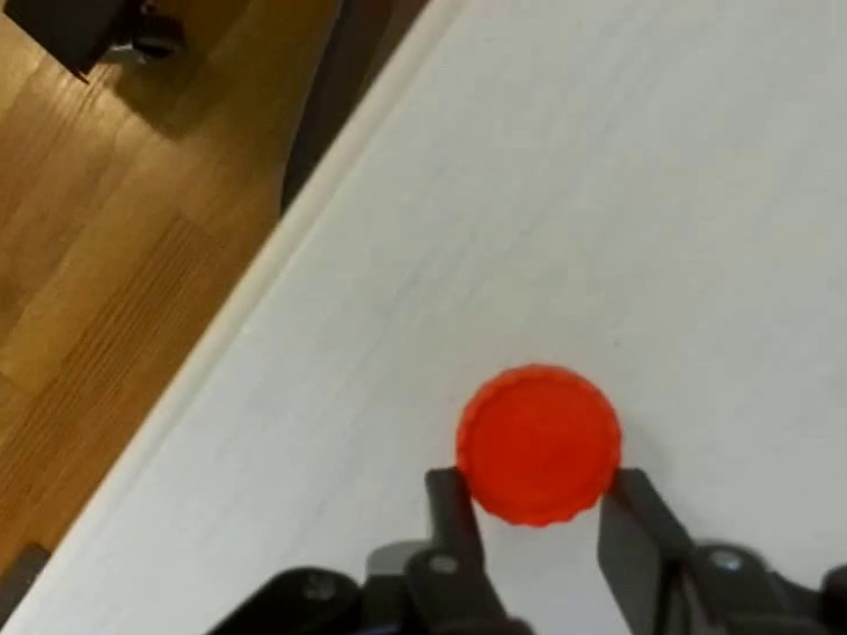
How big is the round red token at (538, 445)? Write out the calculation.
True size ≈ 3.1 cm
Endpoints: (457, 445), (620, 445)
Size in the image = 620 - 457 = 163 px
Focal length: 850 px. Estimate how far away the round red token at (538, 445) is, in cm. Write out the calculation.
Depth = focal length · true size / size in the image = 850 · 3.1 / 163 = 16.2 cm
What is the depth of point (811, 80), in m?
0.18
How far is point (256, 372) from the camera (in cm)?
19.1
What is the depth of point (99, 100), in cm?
75.3
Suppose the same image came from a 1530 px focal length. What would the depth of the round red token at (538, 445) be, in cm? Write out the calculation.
Depth = focal length · true size / size in the image = 1530 · 3.1 / 163 = 29.1 cm
